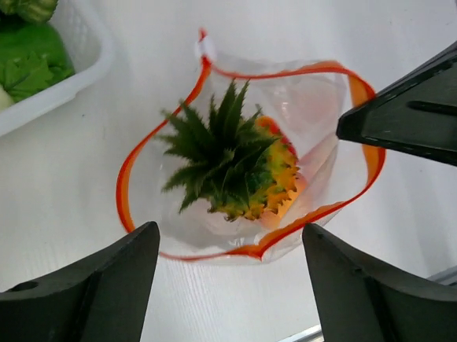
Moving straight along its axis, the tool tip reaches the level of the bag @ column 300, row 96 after 345 millimetres.
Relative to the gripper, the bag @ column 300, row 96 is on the right.
